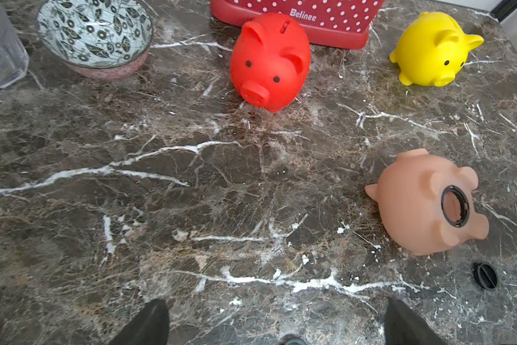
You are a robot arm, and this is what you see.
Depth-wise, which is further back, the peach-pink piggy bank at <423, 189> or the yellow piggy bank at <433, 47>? Probably the yellow piggy bank.
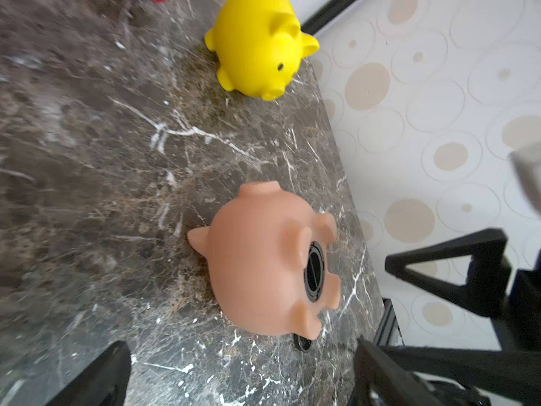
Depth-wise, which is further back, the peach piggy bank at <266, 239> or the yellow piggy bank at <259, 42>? Probably the yellow piggy bank.
